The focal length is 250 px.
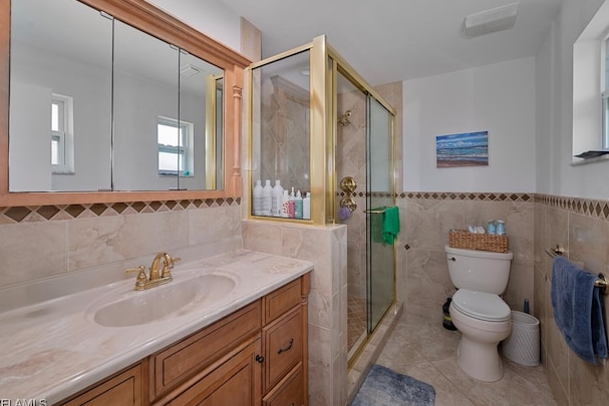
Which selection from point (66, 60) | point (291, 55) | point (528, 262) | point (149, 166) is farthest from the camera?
point (528, 262)

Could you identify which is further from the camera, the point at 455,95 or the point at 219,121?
the point at 455,95

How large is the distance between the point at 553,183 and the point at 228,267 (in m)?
2.13

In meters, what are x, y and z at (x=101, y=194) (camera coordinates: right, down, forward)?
(-0.82, -0.03, 1.01)

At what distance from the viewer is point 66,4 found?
0.94 m

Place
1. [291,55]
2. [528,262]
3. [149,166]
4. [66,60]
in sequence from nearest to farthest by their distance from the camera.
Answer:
[66,60] → [149,166] → [291,55] → [528,262]

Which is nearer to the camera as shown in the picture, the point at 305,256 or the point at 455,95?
the point at 305,256

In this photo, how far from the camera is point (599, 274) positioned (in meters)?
1.09

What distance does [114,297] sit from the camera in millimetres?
953

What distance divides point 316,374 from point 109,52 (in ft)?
5.90

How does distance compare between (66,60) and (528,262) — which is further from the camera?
(528,262)

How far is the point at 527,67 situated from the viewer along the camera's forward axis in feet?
7.12

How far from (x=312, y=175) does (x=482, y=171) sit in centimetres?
182

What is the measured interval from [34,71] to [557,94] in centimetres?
268

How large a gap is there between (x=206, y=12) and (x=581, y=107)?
210 cm

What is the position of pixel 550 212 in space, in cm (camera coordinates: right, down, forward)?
(165, 6, 175)

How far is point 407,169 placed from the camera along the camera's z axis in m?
2.64

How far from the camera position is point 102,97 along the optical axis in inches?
40.9

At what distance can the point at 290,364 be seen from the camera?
1.21 meters

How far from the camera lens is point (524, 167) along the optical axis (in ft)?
7.23

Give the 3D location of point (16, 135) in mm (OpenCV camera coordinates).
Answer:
(-960, -223, 824)

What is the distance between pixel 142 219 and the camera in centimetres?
115

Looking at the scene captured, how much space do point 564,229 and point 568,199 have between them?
17cm
